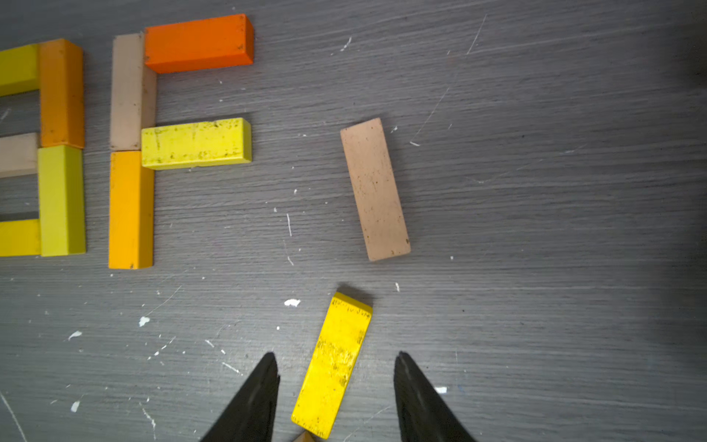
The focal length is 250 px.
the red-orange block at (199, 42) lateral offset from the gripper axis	Left: 5 inches
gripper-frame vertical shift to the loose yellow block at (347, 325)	Down: 2 inches
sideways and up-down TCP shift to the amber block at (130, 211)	Left: 7 inches; up: 0 inches
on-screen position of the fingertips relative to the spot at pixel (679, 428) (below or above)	Above
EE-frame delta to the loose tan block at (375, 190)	Right: 1 inch; up: 1 inch; forward: 4 inches
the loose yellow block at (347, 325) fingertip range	3 inches
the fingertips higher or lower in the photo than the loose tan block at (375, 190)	Lower
